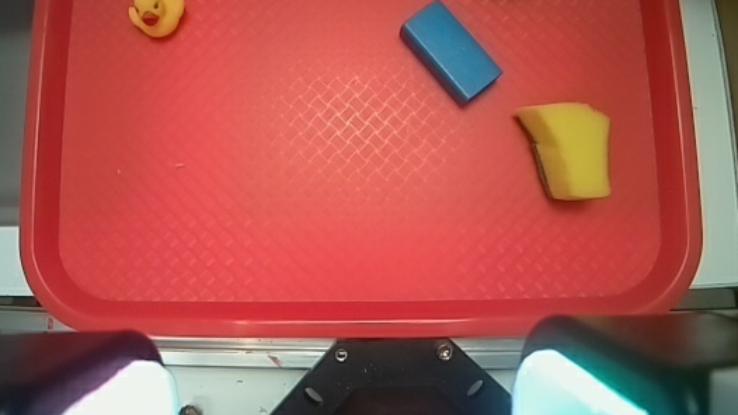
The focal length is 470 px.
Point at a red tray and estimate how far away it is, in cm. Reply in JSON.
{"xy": [324, 272], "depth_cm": 28.4}
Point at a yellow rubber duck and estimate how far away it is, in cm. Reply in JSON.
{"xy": [156, 7], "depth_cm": 28.0}
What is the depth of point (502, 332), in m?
0.266
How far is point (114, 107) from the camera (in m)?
0.299
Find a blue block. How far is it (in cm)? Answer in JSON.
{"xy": [451, 49], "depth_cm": 27.5}
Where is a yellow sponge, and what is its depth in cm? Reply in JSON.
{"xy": [568, 152], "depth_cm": 25.1}
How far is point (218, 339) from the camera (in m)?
0.285
